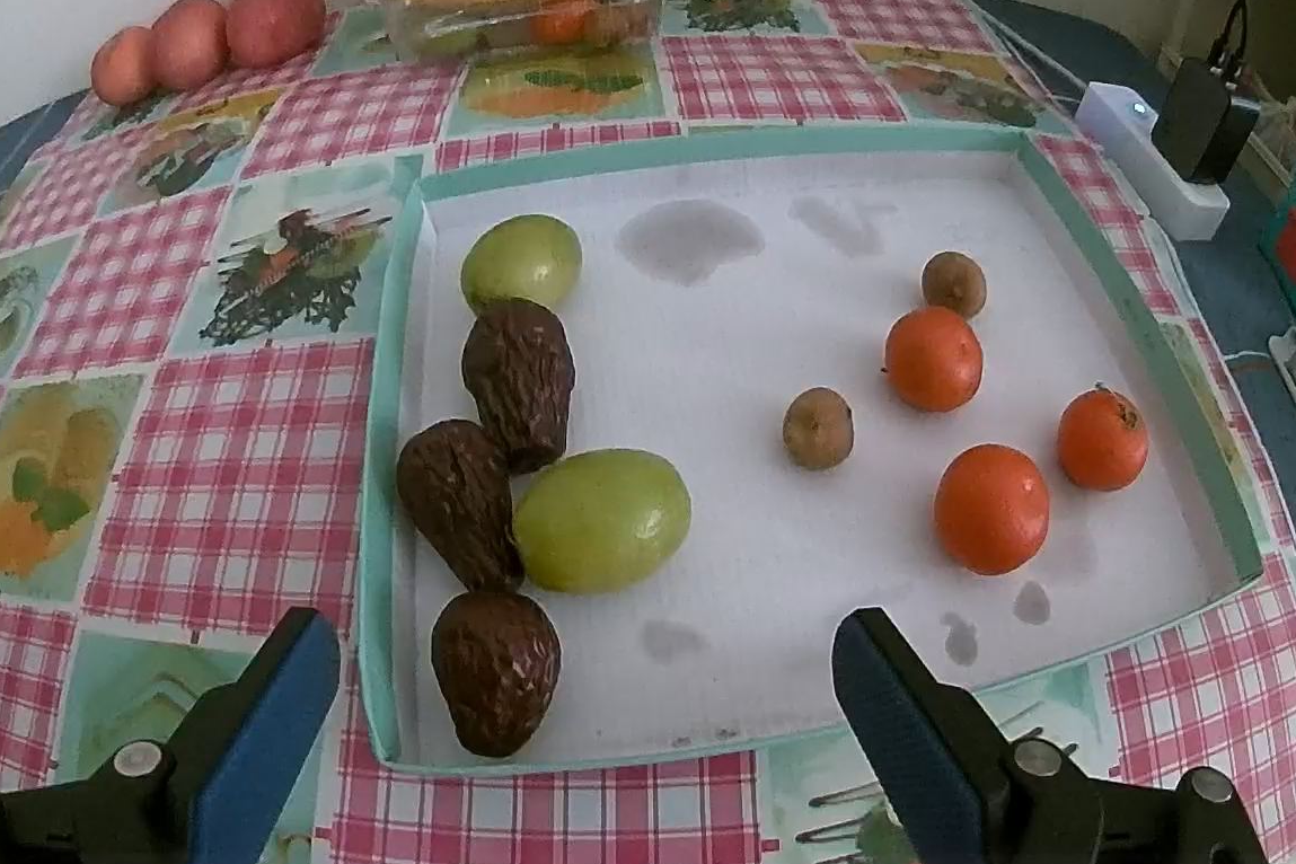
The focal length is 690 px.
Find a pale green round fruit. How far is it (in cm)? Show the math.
Position in the image: (606, 517)
Edge pixels: (517, 548), (688, 491)
Apparent size = √((688 - 517)² + (548 - 491)²) = 180 px
Actual size ≈ 4.9 cm
Distance = focal length × actual size / apparent size = 690 × 4.9 / 180 = 18.8 cm
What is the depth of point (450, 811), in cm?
17.5
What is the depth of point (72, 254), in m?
0.345
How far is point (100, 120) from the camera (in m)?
0.452
